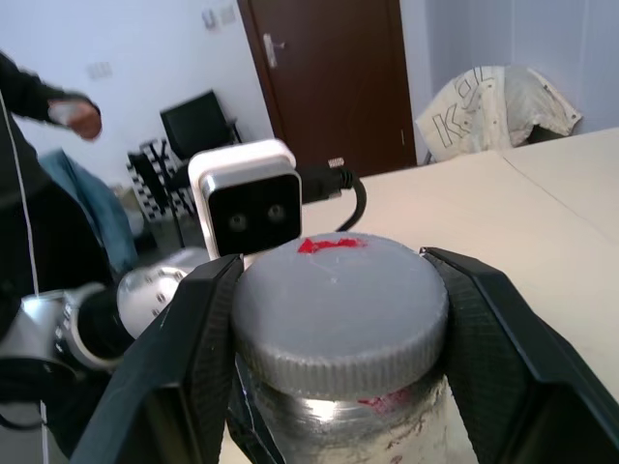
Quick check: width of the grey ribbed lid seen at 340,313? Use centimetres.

That'd be about 4.5 cm.

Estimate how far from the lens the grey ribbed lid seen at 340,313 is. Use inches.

Depth: 3.1 in.

